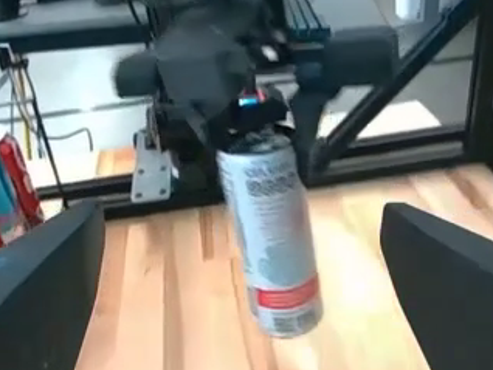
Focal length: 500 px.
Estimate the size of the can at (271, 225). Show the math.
True size ~ 15.8 cm
Opposite edges: (250, 133), (298, 335)
Apparent size = sqrt((298 - 250)**2 + (335 - 133)**2) = 208 px
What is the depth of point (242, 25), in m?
0.277
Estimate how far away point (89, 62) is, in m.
3.641
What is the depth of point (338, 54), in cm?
28.9
